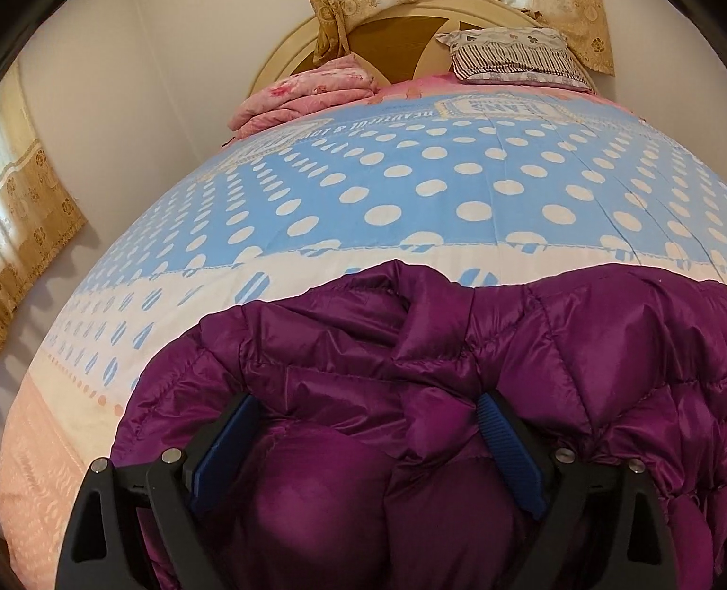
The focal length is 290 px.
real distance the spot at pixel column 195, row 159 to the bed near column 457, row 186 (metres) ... 2.132
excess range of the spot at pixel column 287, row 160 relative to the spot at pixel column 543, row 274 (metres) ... 0.289
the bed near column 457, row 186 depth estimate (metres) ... 0.229
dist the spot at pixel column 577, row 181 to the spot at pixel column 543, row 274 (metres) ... 0.152
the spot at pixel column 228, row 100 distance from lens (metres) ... 1.321
